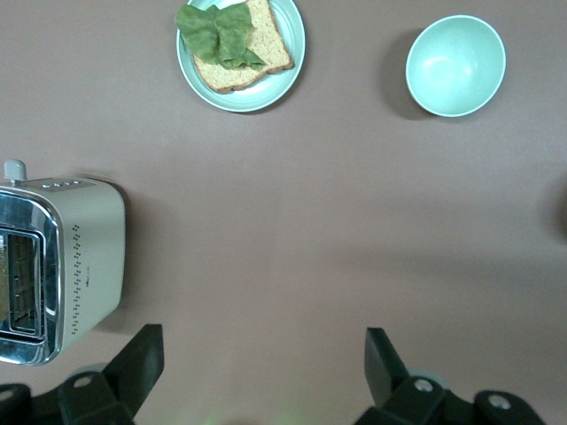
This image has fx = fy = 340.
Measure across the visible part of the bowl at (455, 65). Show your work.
Physical span ≈ 13.5 cm
Edge pixels: (406, 65), (505, 65)
Span in pixels = 505 - 406 = 99 px
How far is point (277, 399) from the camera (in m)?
0.659
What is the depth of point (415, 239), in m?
0.581
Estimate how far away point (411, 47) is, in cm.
52.5
